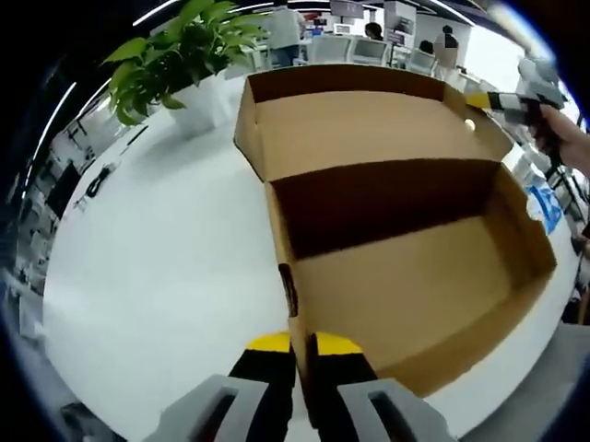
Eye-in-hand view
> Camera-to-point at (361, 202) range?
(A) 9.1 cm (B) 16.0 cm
(B)
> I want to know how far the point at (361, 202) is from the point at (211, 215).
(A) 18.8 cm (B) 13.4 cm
(A)
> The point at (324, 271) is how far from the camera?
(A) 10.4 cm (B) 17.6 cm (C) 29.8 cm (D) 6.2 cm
(B)
